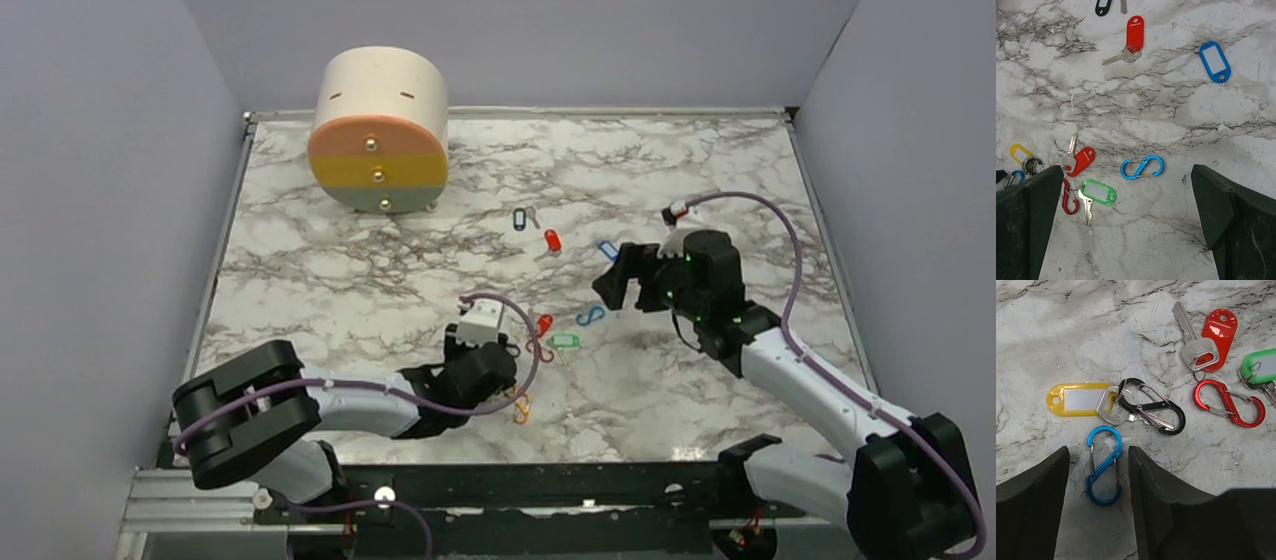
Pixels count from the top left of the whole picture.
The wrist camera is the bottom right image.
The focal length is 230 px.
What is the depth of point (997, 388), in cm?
15.5
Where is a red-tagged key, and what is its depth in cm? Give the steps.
Location: (1216, 329)
Edge pixels: (1201, 335), (1230, 345)
Apparent size = √((1230 − 1201)² + (345 − 335)²) = 31 px
Actual size ≈ 2.2 cm
Depth = focal length × actual size / apparent size = 230 × 2.2 / 31 = 16.3 cm
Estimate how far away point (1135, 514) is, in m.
0.128
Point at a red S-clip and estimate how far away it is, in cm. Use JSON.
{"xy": [1229, 403], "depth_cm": 15.4}
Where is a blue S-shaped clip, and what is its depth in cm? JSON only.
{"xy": [1105, 465], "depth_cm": 15.1}
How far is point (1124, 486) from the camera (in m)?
0.152
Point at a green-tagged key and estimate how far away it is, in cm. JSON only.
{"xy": [1271, 367], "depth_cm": 16.1}
